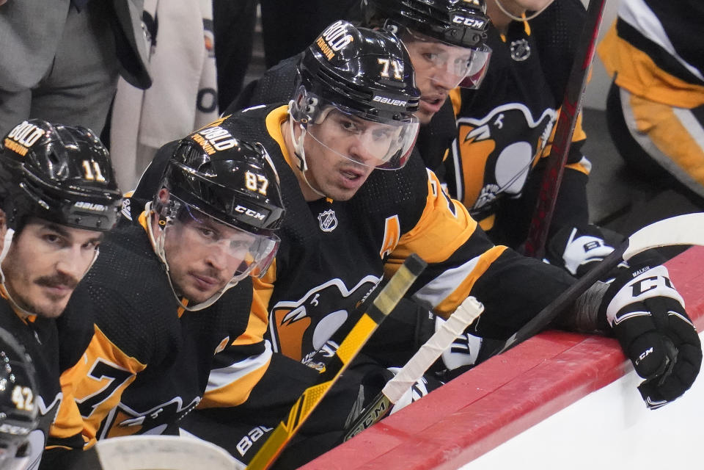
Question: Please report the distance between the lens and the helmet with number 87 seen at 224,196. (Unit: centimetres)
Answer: 288.5 cm.

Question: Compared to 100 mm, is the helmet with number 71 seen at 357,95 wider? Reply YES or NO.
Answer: YES.

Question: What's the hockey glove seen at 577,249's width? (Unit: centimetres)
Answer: 17.1 cm.

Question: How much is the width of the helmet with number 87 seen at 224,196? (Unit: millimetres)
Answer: 251 mm.

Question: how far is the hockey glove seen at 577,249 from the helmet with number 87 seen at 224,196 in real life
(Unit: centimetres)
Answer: 142.4 cm.

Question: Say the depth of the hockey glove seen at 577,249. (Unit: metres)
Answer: 4.058 m.

